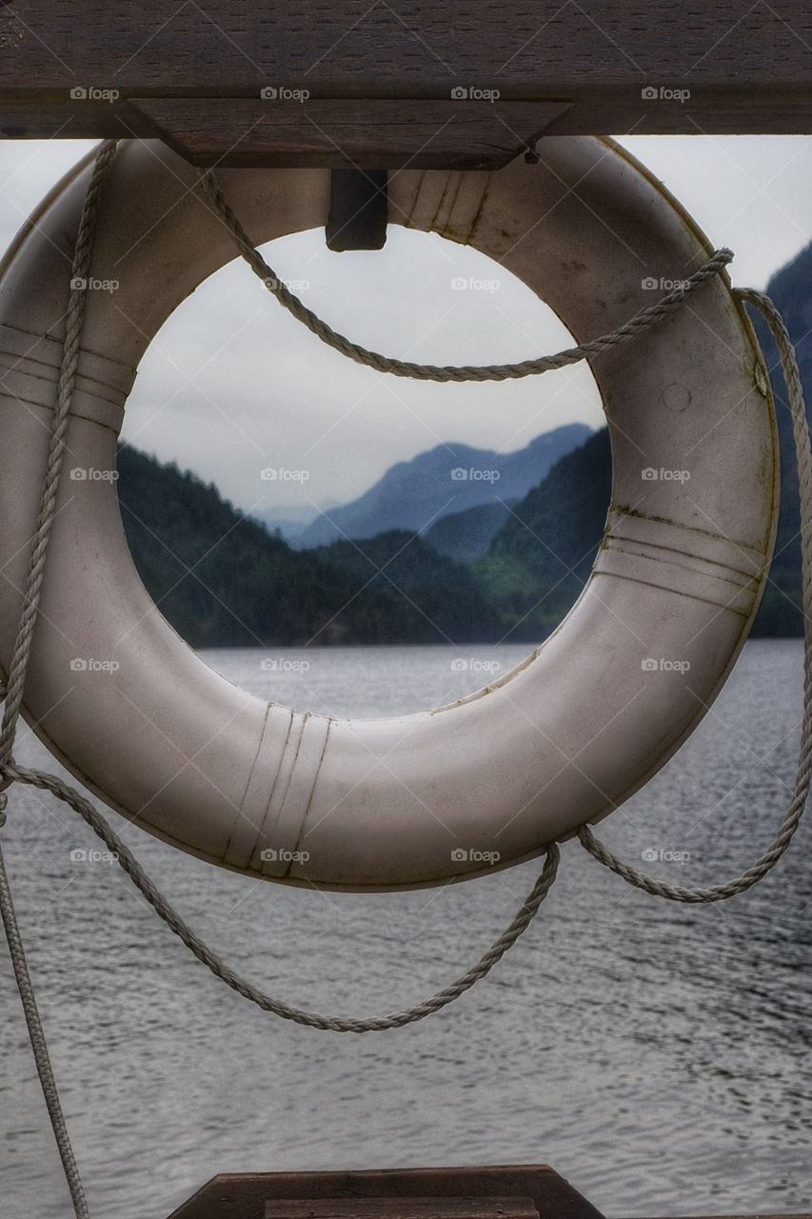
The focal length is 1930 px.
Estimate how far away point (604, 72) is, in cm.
180.6
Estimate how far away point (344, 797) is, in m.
1.86
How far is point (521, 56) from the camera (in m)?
1.80
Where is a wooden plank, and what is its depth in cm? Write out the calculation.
Pixel: (351, 130)
Opposite edges: (157, 130), (542, 130)
Span in the image = 542 - 157 = 385 px
True span ≈ 36.0 cm
Distance from the camera = focal length · true span / span in the image = 1930 · 36.0 / 385 = 180.5 cm
